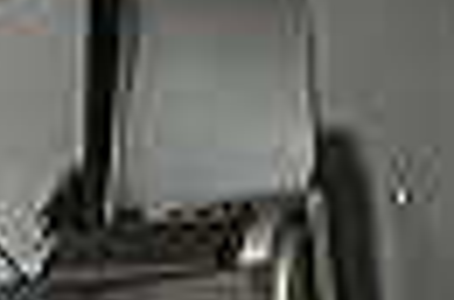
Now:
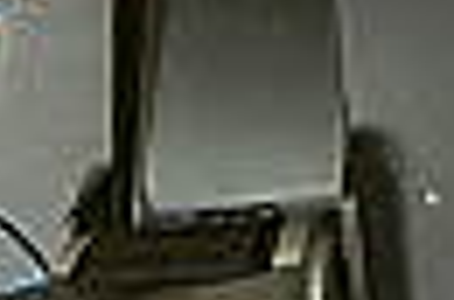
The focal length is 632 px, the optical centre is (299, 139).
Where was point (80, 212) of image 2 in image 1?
[52, 212]
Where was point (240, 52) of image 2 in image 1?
[214, 51]
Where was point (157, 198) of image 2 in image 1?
[131, 196]
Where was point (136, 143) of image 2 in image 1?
[110, 142]
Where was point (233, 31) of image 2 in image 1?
[207, 30]
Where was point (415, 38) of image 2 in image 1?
[385, 38]
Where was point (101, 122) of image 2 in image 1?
[73, 122]
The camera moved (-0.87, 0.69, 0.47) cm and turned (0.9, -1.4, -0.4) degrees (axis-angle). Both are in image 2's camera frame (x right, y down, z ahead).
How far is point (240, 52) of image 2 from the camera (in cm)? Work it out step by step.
Match in image 1: (214, 51)
Lens distortion: small
Corrected for the turn = (214, 51) rotated by (-0.9, 1.4, 0.4) degrees = (230, 61)
Disparity in x = 230 - 240 = -10 px
Pixels from centre = 230 - 299 = -69 px
Depth = (focal length * move right - pixels from centre * move ahead) / disparity = (632 * (-0.87) - (-69) * 0.47) / (-10) = (-549.84 - (-32.43)) / (-10) = -517.41 / (-10) = 51.7 cm
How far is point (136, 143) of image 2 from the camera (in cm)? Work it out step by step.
Match in image 1: (110, 142)
Lens distortion: small
Corrected for the turn = (110, 142) rotated by (-0.9, 1.4, 0.4) degrees = (127, 151)
Disparity in x = 127 - 136 = -9 px, too small to triangulate
Depth ~ 52.0 cm
